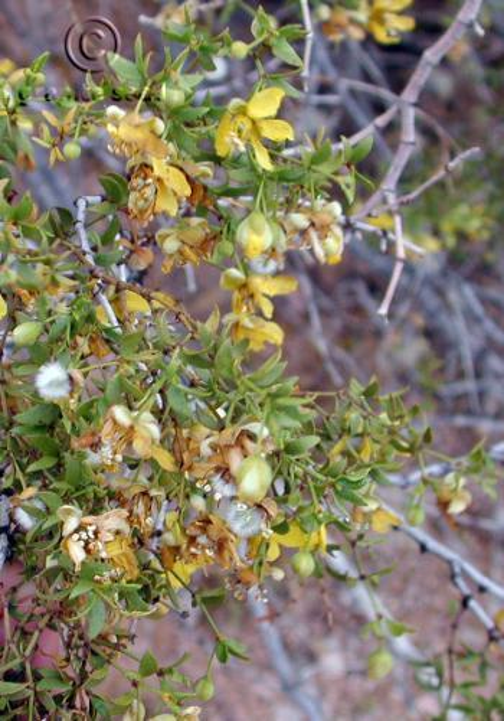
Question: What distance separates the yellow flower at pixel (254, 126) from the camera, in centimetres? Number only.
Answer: 25.2

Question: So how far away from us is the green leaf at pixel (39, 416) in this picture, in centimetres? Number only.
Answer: 24.6

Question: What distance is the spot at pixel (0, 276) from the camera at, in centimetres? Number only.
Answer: 22.9

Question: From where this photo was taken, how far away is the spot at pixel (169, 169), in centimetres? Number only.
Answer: 24.8

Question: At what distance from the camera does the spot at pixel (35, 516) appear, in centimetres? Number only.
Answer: 24.6

